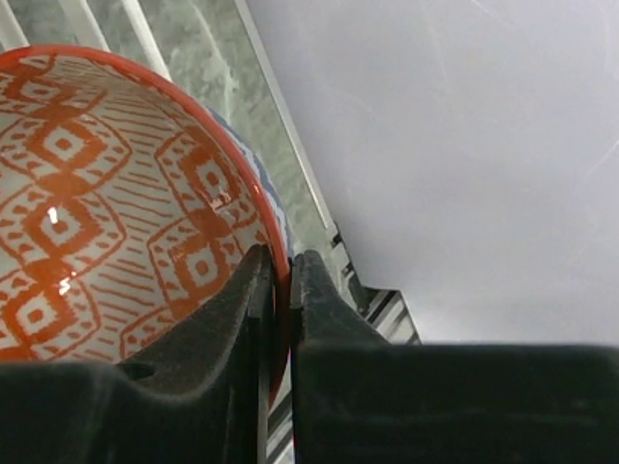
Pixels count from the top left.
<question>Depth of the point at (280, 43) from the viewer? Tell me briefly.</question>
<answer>Roughly 0.454 metres.</answer>
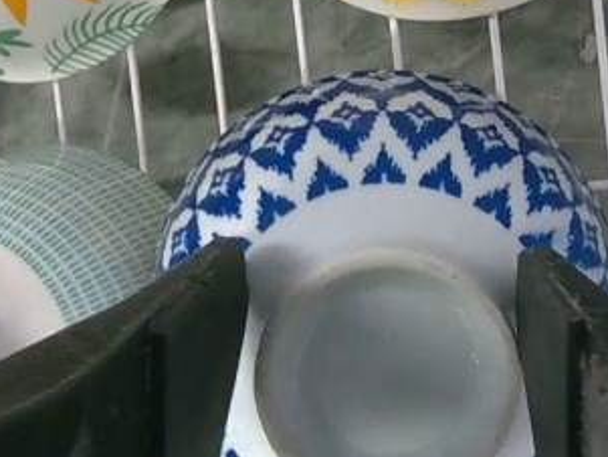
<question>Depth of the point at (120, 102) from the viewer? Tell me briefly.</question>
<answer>Roughly 0.288 metres.</answer>
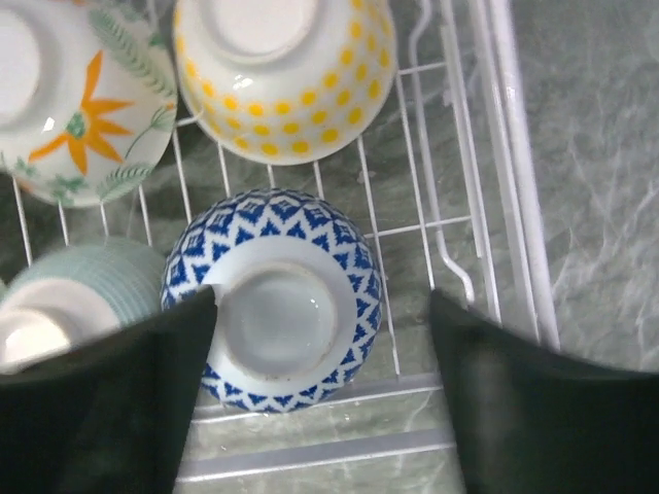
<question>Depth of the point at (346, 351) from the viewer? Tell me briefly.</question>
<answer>Roughly 0.180 metres.</answer>
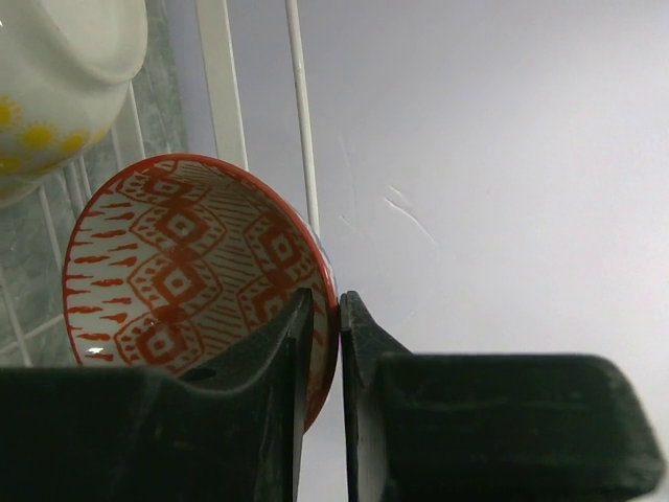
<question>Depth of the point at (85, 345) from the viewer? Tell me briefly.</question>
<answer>Roughly 0.172 metres.</answer>
